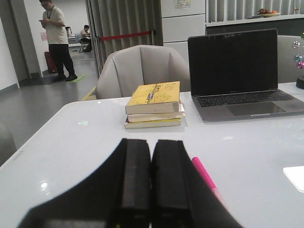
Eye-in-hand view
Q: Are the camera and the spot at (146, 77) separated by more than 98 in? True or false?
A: false
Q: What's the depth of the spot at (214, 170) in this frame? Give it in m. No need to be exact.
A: 0.43 m from the camera.
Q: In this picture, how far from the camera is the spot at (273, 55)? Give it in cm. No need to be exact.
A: Approximately 80 cm.
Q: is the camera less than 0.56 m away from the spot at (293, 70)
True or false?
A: false
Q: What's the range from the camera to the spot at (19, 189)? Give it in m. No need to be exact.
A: Close to 0.43 m.
